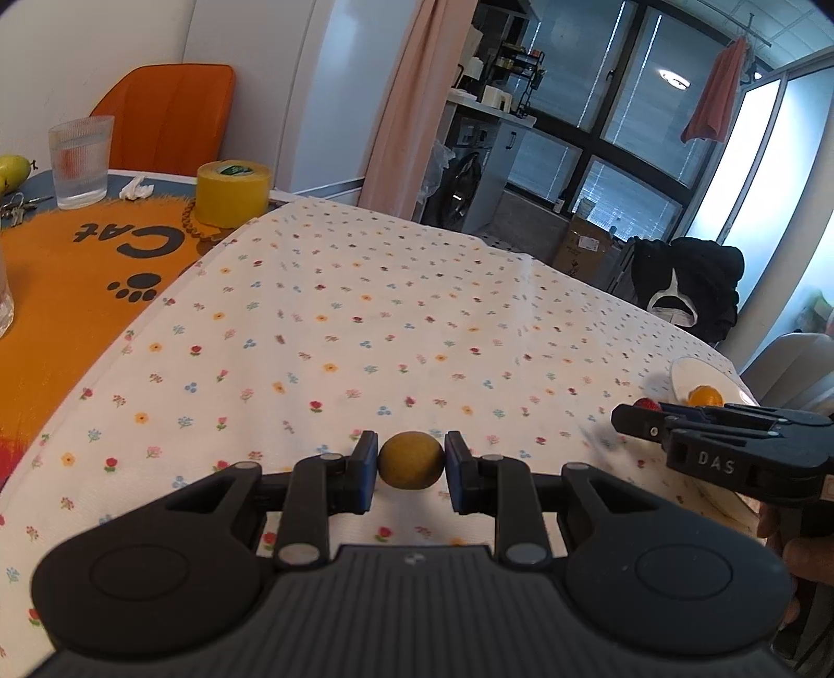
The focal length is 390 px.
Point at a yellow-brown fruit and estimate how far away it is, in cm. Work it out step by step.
Position in the image: (411, 460)
Edge pixels: (411, 431), (411, 489)
Size in pixels = 489 - 431 = 58 px
Physical size ~ 2.1 cm
Depth = focal length * physical size / size in pixels = 390 * 2.1 / 58 = 14.1 cm
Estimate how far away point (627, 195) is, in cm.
231.3
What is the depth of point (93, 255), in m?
0.248
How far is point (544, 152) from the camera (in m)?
2.455
